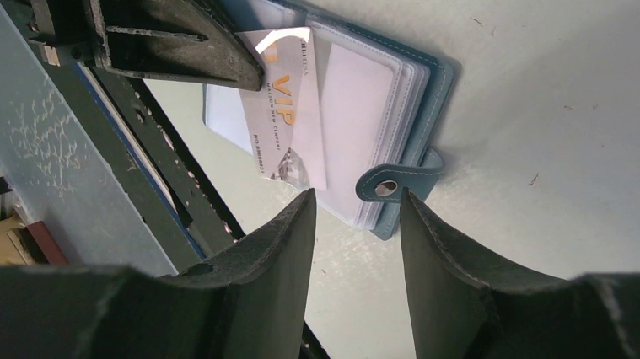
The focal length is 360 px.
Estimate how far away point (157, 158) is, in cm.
31.7
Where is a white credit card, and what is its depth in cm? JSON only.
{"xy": [282, 108], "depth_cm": 19.9}
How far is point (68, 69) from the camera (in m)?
0.344
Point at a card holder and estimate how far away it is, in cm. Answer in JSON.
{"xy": [390, 177], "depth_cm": 14.8}
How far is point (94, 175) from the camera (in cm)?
39.8
